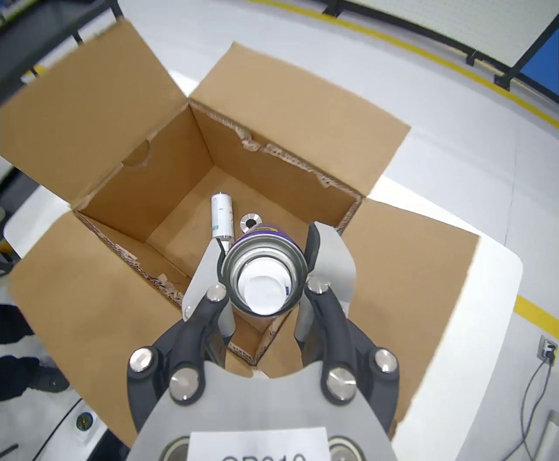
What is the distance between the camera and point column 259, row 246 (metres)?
0.096 m
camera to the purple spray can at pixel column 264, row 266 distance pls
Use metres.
0.090 m
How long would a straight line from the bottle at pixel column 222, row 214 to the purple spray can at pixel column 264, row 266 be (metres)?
0.302 m
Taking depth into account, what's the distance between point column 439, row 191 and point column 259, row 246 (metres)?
1.413 m
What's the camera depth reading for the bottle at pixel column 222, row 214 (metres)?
0.377 m
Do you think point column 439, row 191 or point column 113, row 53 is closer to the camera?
point column 113, row 53
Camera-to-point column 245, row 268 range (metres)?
0.092 m
